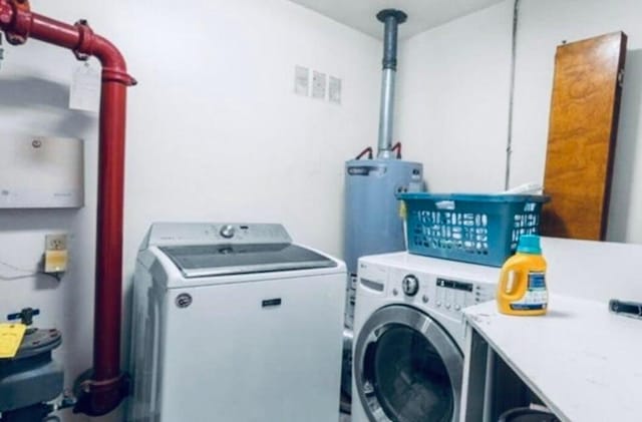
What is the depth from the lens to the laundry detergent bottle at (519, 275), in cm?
116.9
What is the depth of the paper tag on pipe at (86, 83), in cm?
157.7
